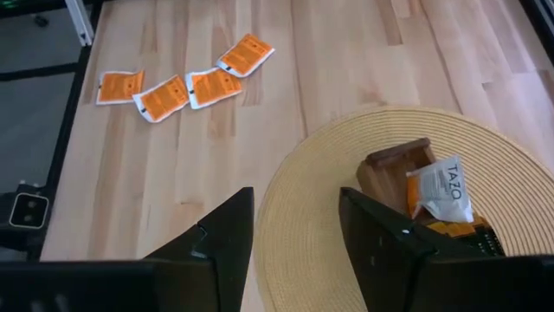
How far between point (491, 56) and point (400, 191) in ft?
0.829

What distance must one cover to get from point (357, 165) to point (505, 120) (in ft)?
0.665

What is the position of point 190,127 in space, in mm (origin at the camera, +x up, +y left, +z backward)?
(39, 128, -424)

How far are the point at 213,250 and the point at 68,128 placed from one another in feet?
1.690

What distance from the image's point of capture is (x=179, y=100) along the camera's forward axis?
17.33 inches

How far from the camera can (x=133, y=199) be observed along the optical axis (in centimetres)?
39.4

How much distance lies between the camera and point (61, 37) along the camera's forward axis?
5.881 feet

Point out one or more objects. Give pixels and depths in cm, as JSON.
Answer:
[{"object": "white sachet", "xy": [443, 188], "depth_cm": 27.4}]

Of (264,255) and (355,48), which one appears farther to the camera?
(355,48)

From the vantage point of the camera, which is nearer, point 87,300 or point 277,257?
point 87,300

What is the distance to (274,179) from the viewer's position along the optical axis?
0.377 metres

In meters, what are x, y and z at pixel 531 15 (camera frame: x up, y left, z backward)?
(0.205, -0.381, -0.414)

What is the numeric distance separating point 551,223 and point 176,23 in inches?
24.25

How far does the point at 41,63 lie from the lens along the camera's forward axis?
1.723 metres

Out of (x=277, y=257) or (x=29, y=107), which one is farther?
(x=29, y=107)

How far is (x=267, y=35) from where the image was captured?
471 mm

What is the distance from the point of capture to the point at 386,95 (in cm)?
40.0

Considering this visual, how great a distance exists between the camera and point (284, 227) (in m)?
0.352
